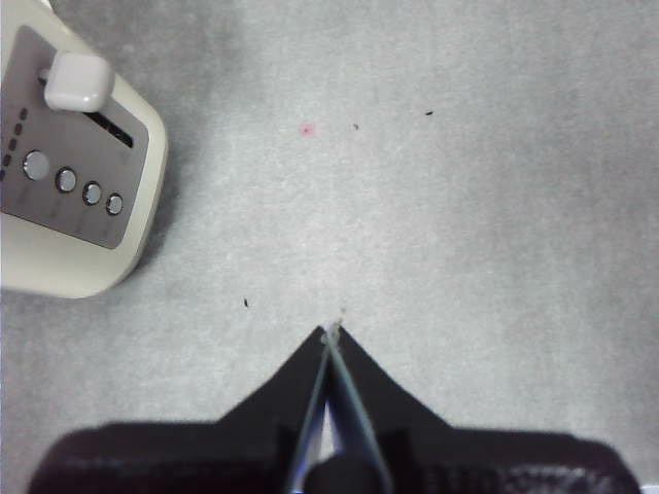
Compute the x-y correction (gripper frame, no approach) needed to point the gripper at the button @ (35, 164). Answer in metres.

Move 0.142 m to the left and 0.029 m up.

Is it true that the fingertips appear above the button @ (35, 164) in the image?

No.

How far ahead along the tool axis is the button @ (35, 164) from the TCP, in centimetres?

Looks like 10.4 cm.

